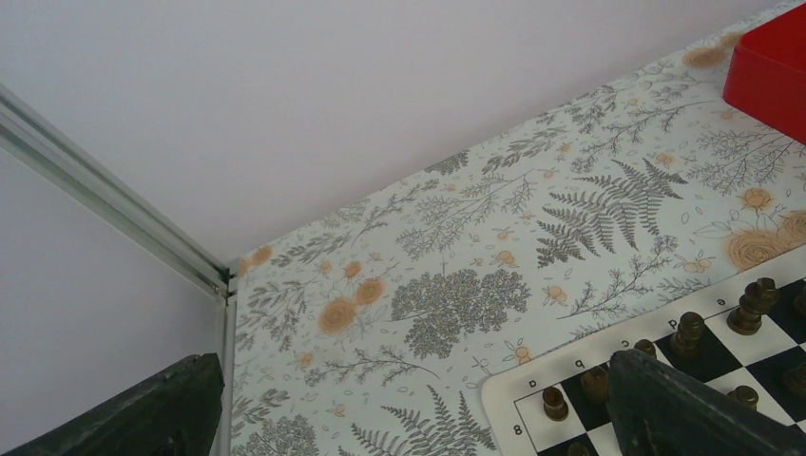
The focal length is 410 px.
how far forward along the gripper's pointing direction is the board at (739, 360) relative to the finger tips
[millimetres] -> 141 millimetres
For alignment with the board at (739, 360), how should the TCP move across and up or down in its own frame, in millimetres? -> 221 millimetres right, 125 millimetres down
